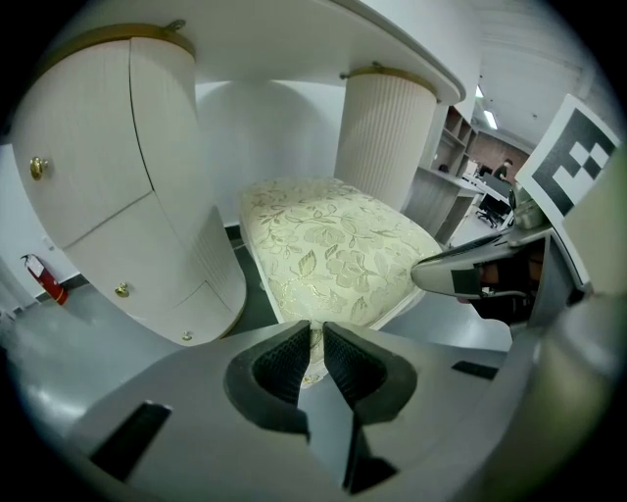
### How far is the ribbed column seen at (386, 138) away from the spot at (191, 270)?
55.7 centimetres

### I need the depth offset of the ribbed column seen at (386, 138) relative to the spot at (270, 264), please.
17.0 centimetres

### What's the distance to the spot at (372, 283) from the camera position?
13.7 centimetres

